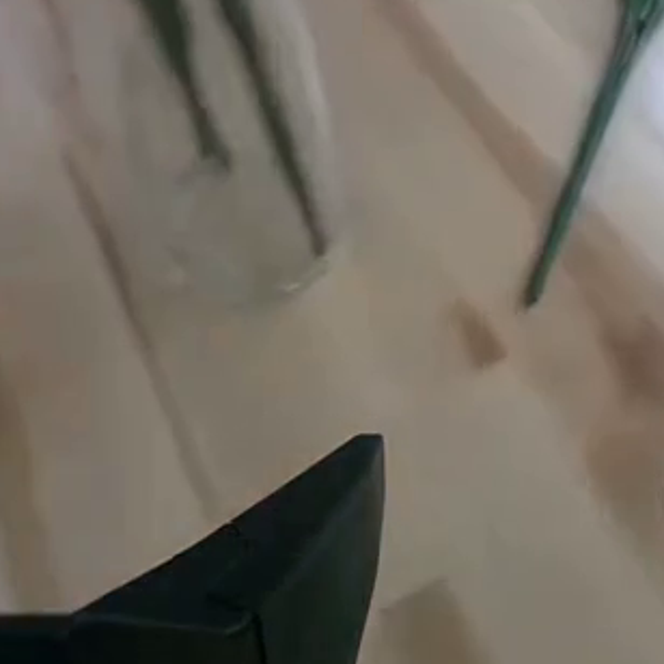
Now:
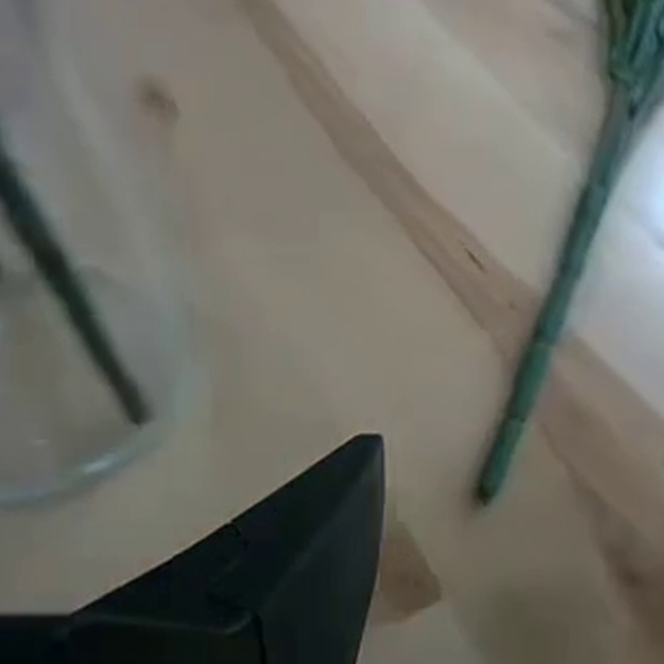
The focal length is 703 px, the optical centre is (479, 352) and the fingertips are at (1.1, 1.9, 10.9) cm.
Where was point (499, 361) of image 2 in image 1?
[536, 218]
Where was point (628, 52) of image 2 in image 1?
out of view
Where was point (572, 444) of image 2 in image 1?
[584, 271]
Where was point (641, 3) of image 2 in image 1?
out of view
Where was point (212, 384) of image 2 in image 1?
[357, 233]
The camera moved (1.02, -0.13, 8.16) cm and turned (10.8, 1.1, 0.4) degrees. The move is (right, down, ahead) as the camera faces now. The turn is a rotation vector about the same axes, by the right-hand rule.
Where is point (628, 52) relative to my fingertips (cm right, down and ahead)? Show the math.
In image 1: out of view, so can't triangulate
Depth by eye: about 22.3 cm
Right of the camera = (x - centre x) * depth / focal length = (628 - 479) * 22.3 / 703 = 4.7 cm
Down from the camera = (y - centre y) * depth / focal length = (52 - 352) * 22.3 / 703 = -9.5 cm
Offset = (right, down, depth) - fingertips = (4.7, -9.5, 22.3) - (1.1, 1.9, 10.9) = (3.6, -11.4, 11.4) cm
Between the fingers? no
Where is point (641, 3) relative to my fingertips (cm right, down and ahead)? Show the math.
In image 1: out of view, so can't triangulate
Depth by eye: about 23.7 cm
Right of the camera = (x - centre x) * depth / focal length = (641 - 479) * 23.7 / 703 = 5.5 cm
Down from the camera = (y - centre y) * depth / focal length = (3 - 352) * 23.7 / 703 = -11.8 cm
Offset = (right, down, depth) - fingertips = (5.5, -11.8, 23.7) - (1.1, 1.9, 10.9) = (4.4, -13.7, 12.8) cm
Between the fingers? no
